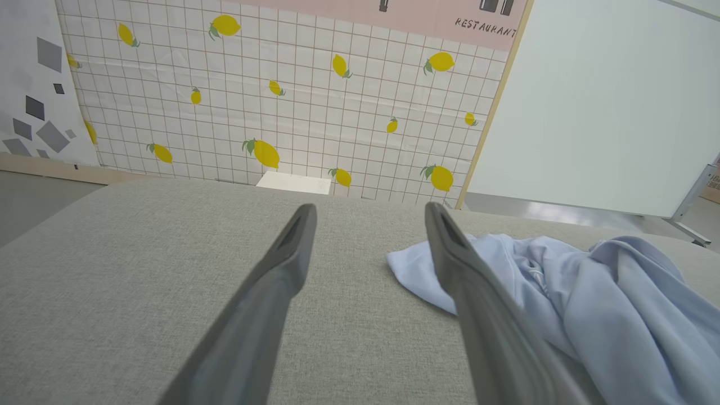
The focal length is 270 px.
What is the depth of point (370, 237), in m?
0.325
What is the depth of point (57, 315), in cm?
19.1
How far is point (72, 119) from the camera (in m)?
0.819
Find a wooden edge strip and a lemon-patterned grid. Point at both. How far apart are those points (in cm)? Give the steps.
Wooden edge strip: at (461, 198), depth: about 96.9 cm
Lemon-patterned grid: at (278, 100), depth: about 80.5 cm
Offset in the image plane: about 66.8 cm
Depth offset = 96.9 - 80.5 = 16.4 cm
Straight-line distance = sqrt(offset in the image plane^2 + depth offset^2) = sqrt(66.8^2 + 16.4^2) = 68.8 cm
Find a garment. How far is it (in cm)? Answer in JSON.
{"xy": [611, 305], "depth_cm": 19.9}
